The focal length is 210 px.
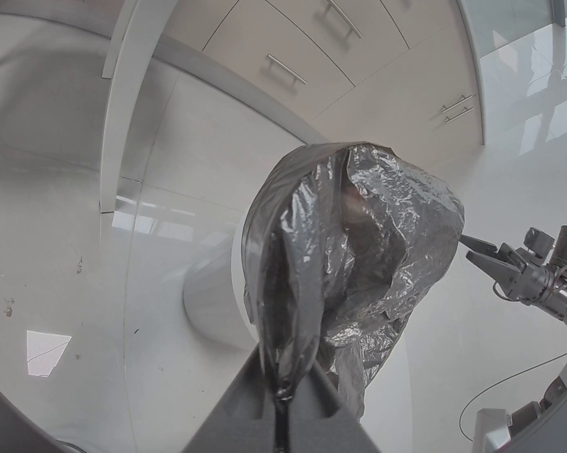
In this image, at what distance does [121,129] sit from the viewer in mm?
173

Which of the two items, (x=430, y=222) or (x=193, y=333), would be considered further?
(x=193, y=333)

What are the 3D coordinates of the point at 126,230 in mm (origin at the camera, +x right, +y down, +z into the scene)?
(-279, 7, 320)

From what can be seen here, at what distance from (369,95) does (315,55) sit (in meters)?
0.254

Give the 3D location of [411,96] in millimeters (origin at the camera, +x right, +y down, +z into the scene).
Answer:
(485, -490, 650)

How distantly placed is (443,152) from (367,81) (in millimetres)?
683

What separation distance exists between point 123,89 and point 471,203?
1362 millimetres

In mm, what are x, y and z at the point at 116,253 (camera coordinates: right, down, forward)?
(-282, 45, 294)

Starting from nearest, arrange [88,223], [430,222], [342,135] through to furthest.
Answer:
[430,222] → [88,223] → [342,135]

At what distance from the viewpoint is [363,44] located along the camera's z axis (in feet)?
1.587

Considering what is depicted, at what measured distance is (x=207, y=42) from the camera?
1.465 feet

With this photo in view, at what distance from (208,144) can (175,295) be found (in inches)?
15.50

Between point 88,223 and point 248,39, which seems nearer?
point 88,223

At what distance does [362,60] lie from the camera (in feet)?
1.744

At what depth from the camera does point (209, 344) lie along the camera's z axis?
1.149 ft

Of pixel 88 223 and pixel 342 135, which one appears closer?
pixel 88 223

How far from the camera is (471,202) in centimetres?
89.0

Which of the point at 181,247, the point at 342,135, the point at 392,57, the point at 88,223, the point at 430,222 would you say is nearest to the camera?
the point at 430,222

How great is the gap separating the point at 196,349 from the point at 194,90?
0.703 m

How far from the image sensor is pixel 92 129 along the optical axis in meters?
0.313

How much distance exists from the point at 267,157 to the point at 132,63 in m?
0.588

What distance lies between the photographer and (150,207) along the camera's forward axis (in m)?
0.366

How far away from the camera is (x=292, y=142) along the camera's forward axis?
0.860 meters
